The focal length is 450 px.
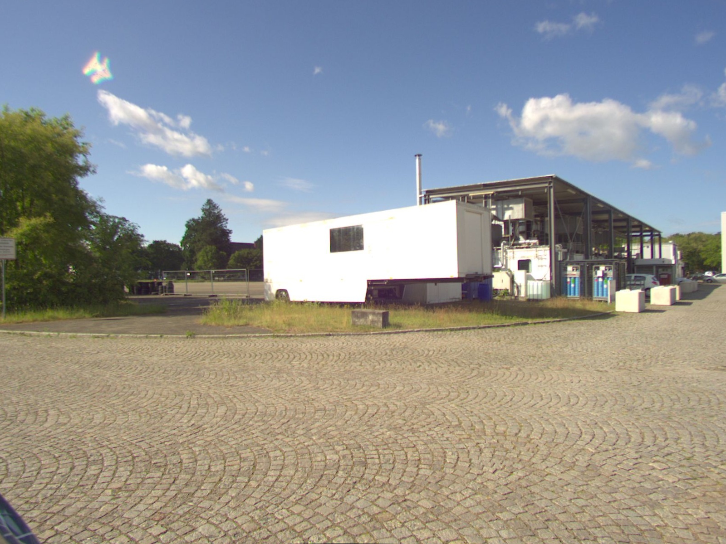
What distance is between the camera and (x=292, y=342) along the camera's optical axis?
11.1 metres

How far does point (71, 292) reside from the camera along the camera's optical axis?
18.6 m

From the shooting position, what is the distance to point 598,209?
3916 centimetres

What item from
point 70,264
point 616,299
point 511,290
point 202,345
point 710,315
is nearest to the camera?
point 202,345

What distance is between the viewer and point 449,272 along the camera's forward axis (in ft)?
48.3

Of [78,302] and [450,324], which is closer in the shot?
[450,324]

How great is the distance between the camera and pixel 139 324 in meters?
14.6

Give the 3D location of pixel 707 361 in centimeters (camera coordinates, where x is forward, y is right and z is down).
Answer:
(880, 649, 165)

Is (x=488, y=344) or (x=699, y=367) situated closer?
(x=699, y=367)

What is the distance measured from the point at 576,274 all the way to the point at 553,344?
54.6 feet

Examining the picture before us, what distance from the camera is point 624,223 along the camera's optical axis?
5071 cm

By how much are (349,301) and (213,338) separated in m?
6.81

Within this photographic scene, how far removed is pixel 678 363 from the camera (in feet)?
28.7

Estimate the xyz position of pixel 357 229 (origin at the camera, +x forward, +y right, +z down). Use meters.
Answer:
(19.74, -0.26, -1.82)

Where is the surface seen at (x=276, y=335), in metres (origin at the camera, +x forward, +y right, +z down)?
(11.88, -2.29, 1.64)

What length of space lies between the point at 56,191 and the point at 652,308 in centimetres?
2687

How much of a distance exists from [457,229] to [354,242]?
19.2 ft

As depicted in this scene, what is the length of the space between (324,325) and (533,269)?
17.7 meters

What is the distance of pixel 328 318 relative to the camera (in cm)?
1513

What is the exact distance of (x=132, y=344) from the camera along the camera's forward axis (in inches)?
425

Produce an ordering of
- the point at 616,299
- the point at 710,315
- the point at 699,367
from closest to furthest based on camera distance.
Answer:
the point at 699,367
the point at 710,315
the point at 616,299

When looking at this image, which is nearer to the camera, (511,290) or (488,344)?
(488,344)

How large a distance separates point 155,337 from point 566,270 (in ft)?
72.7
